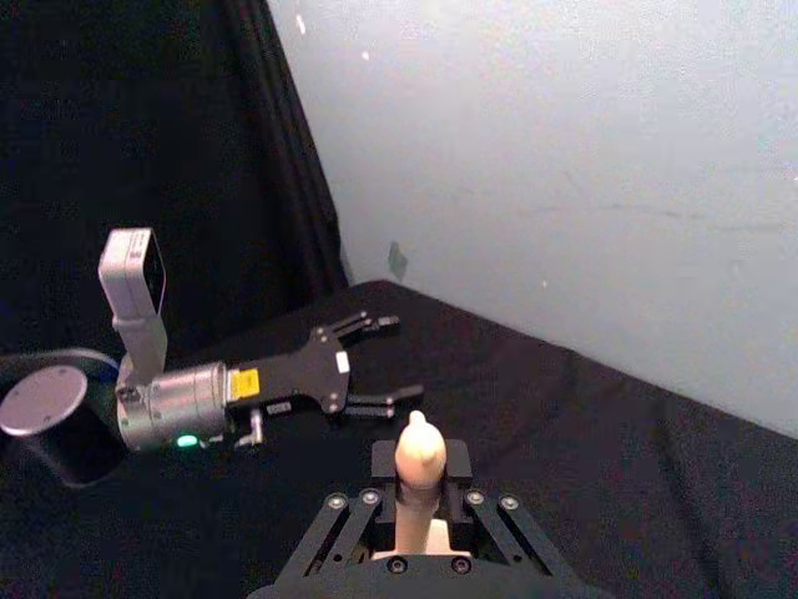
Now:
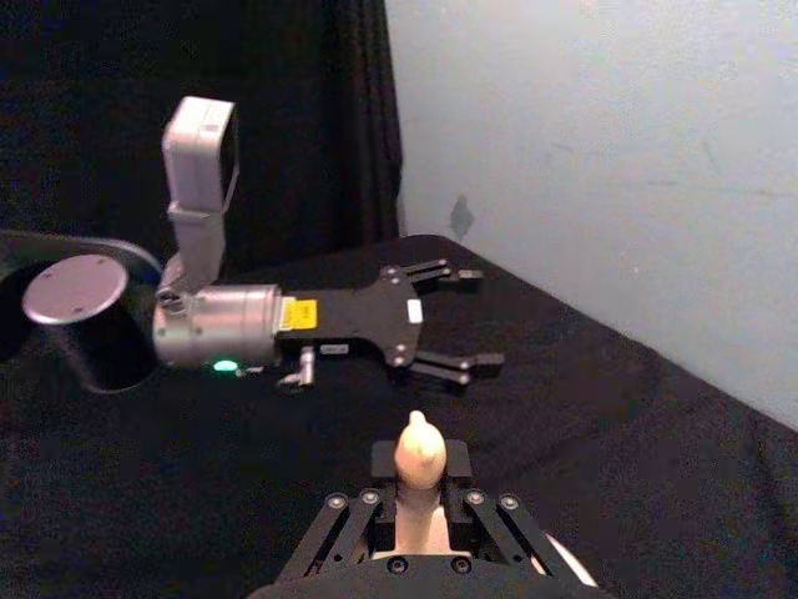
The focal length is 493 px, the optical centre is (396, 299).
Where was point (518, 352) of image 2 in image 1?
[458, 372]
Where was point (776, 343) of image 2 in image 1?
[660, 328]
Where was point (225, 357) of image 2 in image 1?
[184, 433]
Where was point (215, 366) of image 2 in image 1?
[177, 442]
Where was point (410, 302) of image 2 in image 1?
[338, 355]
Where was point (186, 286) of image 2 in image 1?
[139, 379]
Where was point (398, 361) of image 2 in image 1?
[332, 408]
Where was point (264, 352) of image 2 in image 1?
[218, 422]
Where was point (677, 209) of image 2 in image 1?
[562, 228]
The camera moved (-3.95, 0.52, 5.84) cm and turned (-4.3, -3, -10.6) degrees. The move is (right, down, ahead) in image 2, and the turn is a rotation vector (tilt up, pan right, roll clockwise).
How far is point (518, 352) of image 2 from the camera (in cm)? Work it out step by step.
Match in image 1: (458, 372)
Lens distortion: small
Without the rotation = (458, 372) rotated by (4.3, 3, 10.6) degrees = (472, 348)
Parallax in x = 472 - 518 = -46 px
Pixels from centre = 472 - 396 = 76 px
Depth = (focal length * move right - pixels from centre * move ahead) / parallax = (493 * (-3.95) - 76 * 5.84) / (-46) = (-1947.35 - 443.84) / (-46) = -2391.19 / (-46) = 52.0 cm
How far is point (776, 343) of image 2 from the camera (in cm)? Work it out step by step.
Match in image 1: (660, 328)
Lens distortion: small
Without the rotation = (660, 328) rotated by (4.3, 3, 10.6) degrees = (686, 343)
Parallax in x = 686 - 776 = -90 px
Pixels from centre = 686 - 396 = 290 px
Depth = (focal length * move right - pixels from centre * move ahead) / parallax = (493 * (-3.95) - 290 * 5.84) / (-90) = (-1947.35 - 1693.6) / (-90) = -3640.95 / (-90) = 40.5 cm
